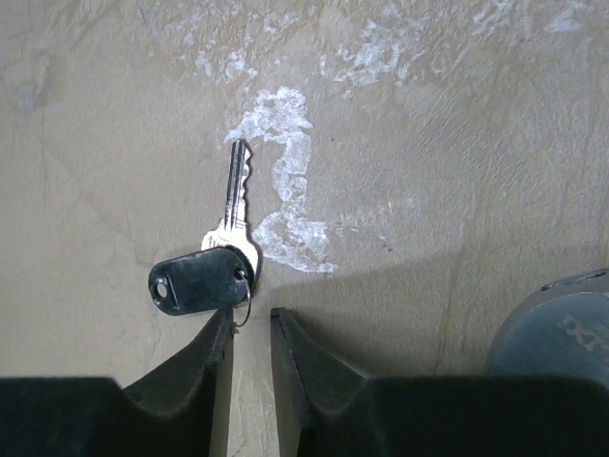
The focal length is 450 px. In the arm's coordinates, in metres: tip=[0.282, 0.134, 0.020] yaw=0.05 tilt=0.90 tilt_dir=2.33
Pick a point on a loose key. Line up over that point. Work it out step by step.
Loose key: at (234, 233)
Where the gripper would land: (270, 305)
Gap right in the picture ≈ -0.014 m
Gap up in the picture ≈ 0.023 m
Picture right, in the arm's axes = (cos(yaw), sin(yaw)) = (cos(0.05), sin(0.05)) = (0.999, 0.050)
Picture up, in the arm's axes = (-sin(yaw), cos(yaw)) = (-0.050, 0.999)
Move = gap right × picture right + gap up × picture up = -0.014 × (0.999, 0.050) + 0.023 × (-0.050, 0.999) = (-0.015, 0.022) m
Goal = tip + move = (0.282, 0.134) + (-0.015, 0.022) = (0.267, 0.156) m
Distance to move = √((-0.015)² + 0.022²) = 0.027 m
Lined up before the move (within 0.02 m)? 0.027 ≥ 0.02, so no
